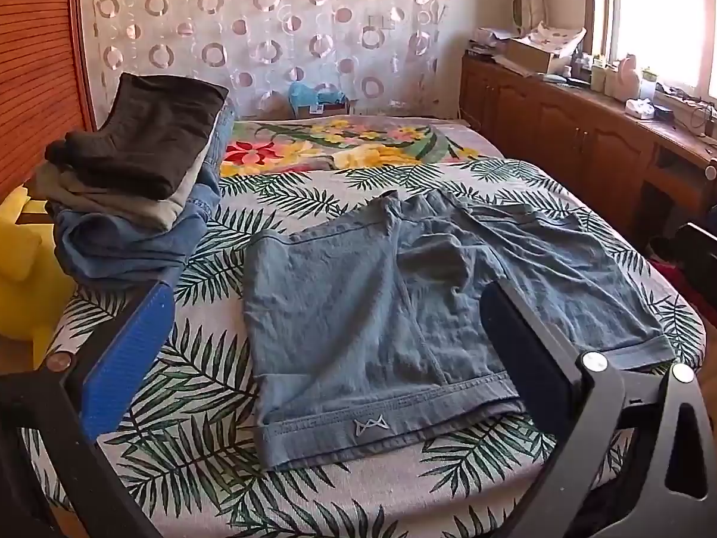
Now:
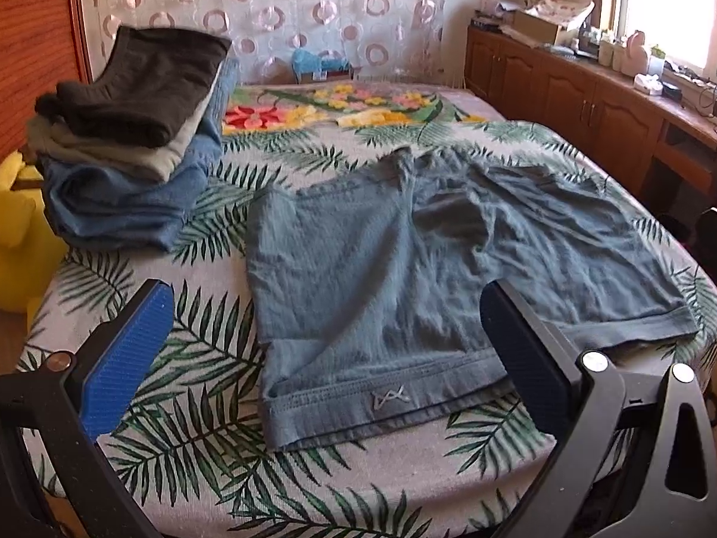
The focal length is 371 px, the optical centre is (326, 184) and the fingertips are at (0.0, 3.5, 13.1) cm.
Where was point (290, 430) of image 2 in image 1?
[280, 453]
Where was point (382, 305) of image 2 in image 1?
[365, 343]
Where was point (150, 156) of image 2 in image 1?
[153, 207]
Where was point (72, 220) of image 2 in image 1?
[83, 262]
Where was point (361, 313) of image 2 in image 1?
[345, 350]
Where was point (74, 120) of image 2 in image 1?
[82, 170]
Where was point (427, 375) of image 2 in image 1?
[405, 406]
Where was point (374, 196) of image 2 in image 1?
[362, 240]
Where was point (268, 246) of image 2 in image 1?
[263, 289]
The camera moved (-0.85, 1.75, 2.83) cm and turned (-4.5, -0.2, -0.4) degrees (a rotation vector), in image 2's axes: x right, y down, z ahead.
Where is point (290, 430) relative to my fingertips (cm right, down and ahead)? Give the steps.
In image 1: (280, 453)
Lens distortion: too large to triangulate
Depth by eye ≈ 16.7 cm
Right of the camera ≈ -1.9 cm
Down from the camera ≈ 13.2 cm
From the fingertips = (right, down, depth) - fingertips = (-1.9, 13.2, 16.7) - (0.0, 3.5, 13.1) = (-1.9, 9.7, 3.6) cm
Is that point where the fingertips would close? no
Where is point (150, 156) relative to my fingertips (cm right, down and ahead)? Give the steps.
In image 1: (153, 207)
Lens distortion: too large to triangulate
Depth by eye ≈ 27.0 cm
Right of the camera ≈ -13.9 cm
Down from the camera ≈ -2.2 cm
From the fingertips = (right, down, depth) - fingertips = (-13.9, -2.2, 27.0) - (0.0, 3.5, 13.1) = (-13.9, -5.7, 13.9) cm
Is that point where the fingertips would close? no
